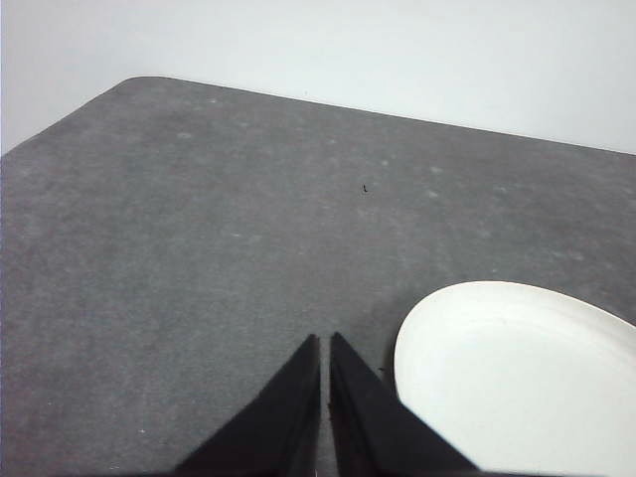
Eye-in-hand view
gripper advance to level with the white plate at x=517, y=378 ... 5 inches
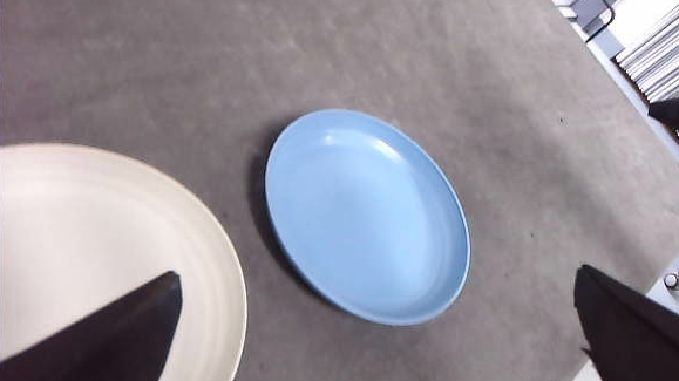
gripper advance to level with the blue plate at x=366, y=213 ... 12 inches
